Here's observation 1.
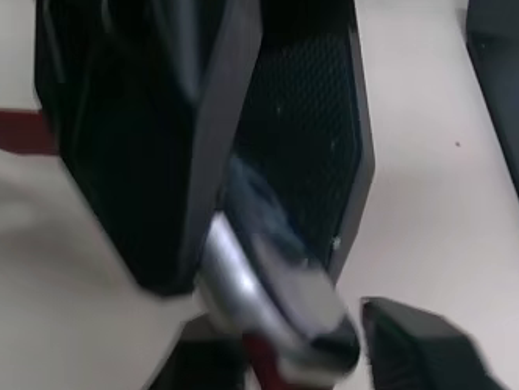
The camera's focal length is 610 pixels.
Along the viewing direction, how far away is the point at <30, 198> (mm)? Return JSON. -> {"answer_mm": 152}
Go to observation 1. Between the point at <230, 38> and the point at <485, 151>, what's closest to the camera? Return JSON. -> {"answer": "point at <230, 38>"}
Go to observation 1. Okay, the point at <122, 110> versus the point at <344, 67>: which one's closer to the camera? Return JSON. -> {"answer": "point at <122, 110>"}
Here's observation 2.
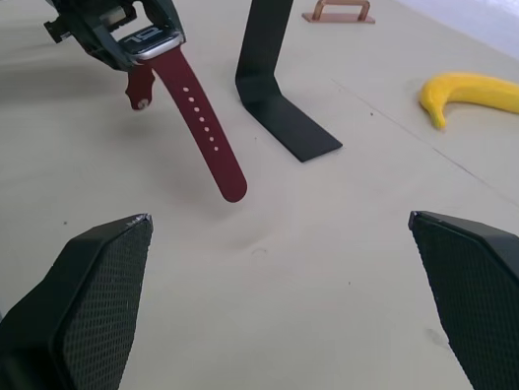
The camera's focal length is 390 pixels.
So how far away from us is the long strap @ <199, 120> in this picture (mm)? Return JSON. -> {"answer_mm": 252}
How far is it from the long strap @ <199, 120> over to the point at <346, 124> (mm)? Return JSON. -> {"answer_mm": 214}
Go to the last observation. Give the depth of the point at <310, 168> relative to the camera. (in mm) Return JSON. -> {"answer_mm": 351}
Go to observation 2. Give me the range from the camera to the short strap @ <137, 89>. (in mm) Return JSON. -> {"answer_mm": 315}
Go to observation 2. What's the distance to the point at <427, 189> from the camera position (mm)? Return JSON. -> {"answer_mm": 366}
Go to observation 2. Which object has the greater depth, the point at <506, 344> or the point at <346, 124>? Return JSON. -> {"answer": "point at <346, 124>"}
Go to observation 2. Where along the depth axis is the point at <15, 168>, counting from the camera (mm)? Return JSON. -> {"answer_mm": 276}
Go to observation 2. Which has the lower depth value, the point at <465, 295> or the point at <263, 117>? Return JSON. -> {"answer": "point at <465, 295>"}
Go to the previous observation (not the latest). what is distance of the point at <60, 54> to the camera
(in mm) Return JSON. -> {"answer_mm": 73}
